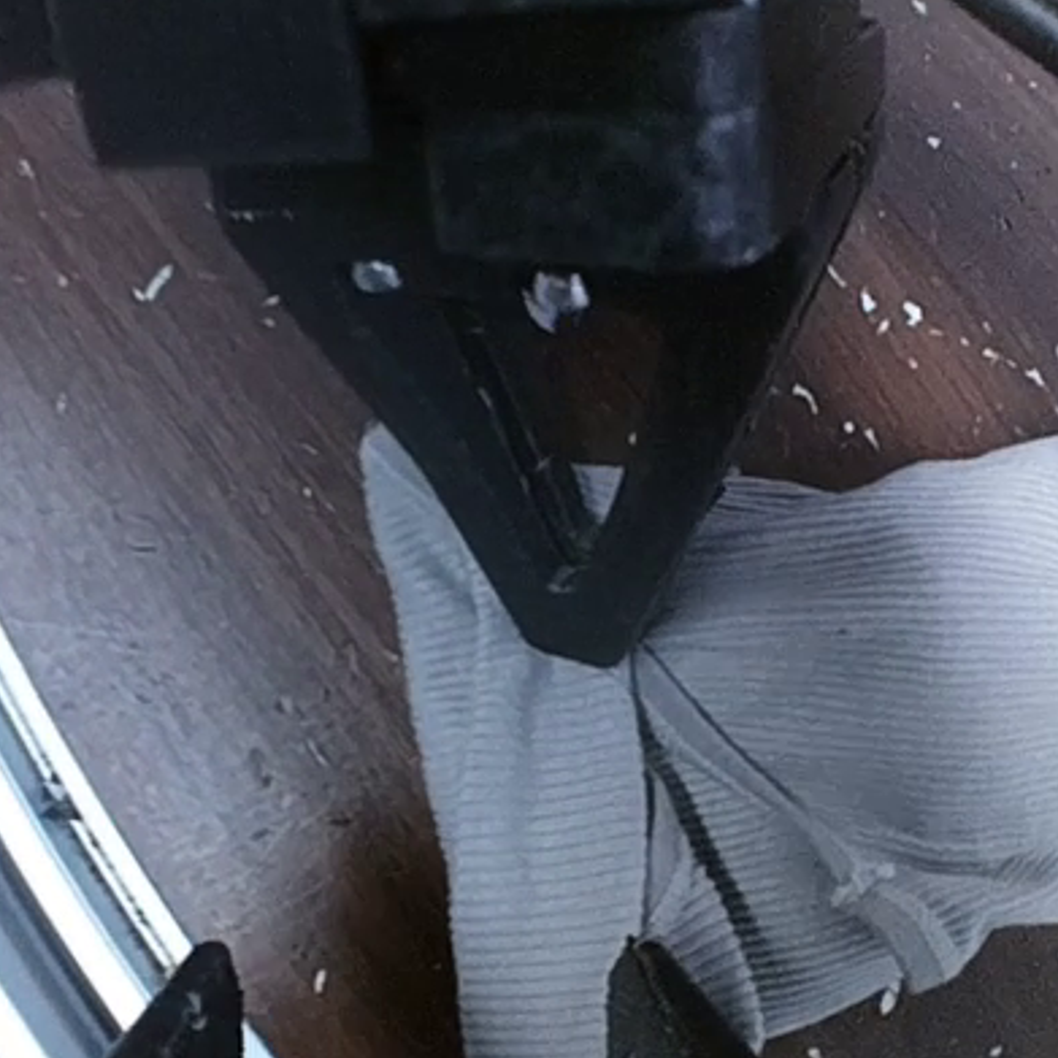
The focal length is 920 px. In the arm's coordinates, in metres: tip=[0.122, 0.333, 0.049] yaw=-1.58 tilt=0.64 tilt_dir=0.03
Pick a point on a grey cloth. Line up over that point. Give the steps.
Grey cloth: at (943, 704)
Going straight down, the gripper lands at: (431, 912)
Error right in the image: about 0.073 m
Error up in the image: about 0.028 m
Image right, in the arm's axes = (cos(yaw), sin(yaw)) = (cos(-1.58), sin(-1.58)) = (-0.009, -1.000)
Image up, in the arm's axes = (-sin(yaw), cos(yaw)) = (1.000, -0.009)
Move = error right * image right + error up * image up = 0.073 * (-0.009, -1.000) + 0.028 * (1.000, -0.009) = (0.027, -0.073) m
New position = tip + move = (0.122, 0.333) + (0.027, -0.073) = (0.149, 0.260) m
Length of the move = sqrt(0.027^2 + (-0.073)^2) = 0.078 m
Lined up before the move (within 0.02 m)? 0.078 >= 0.02, so no
